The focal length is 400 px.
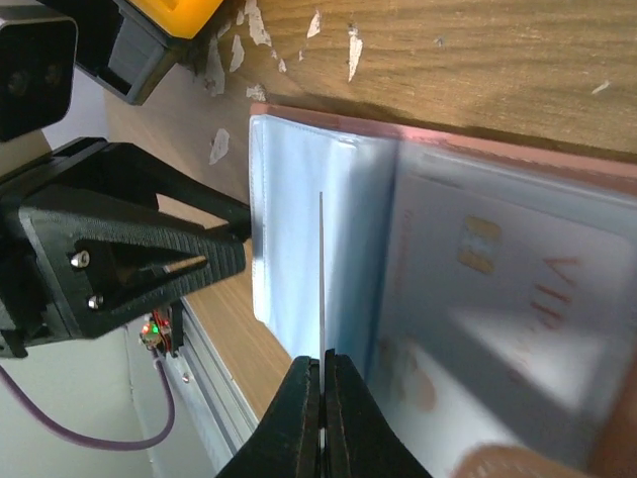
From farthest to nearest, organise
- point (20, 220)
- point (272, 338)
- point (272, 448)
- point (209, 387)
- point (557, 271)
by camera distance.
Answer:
1. point (209, 387)
2. point (272, 338)
3. point (20, 220)
4. point (557, 271)
5. point (272, 448)

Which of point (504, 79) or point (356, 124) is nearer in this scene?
point (504, 79)

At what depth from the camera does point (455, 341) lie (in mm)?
106

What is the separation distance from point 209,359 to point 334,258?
0.765 ft

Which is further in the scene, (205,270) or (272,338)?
(272,338)

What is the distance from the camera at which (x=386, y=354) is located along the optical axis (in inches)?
5.18

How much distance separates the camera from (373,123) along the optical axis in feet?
0.39

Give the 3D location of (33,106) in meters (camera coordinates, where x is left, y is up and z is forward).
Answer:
(0.109, 0.051, 0.151)

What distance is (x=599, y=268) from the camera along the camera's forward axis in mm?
74

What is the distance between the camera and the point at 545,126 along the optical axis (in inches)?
3.10

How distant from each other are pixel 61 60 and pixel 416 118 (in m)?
0.14

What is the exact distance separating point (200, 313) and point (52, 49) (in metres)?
0.21

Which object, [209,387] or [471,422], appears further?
[209,387]

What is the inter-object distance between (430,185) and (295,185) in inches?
1.96

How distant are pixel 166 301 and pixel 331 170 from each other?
0.10m

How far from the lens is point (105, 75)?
238mm

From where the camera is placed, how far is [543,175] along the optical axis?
0.262 ft

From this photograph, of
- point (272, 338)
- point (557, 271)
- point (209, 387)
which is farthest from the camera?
point (209, 387)

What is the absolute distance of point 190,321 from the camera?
0.35 meters

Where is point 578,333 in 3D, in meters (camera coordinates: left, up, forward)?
(-0.053, -0.019, 0.079)

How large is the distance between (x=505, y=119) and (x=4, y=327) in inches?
7.36

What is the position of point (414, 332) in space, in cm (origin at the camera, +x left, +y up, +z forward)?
(-2.9, -2.8, 11.9)

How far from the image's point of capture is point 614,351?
7.4 cm
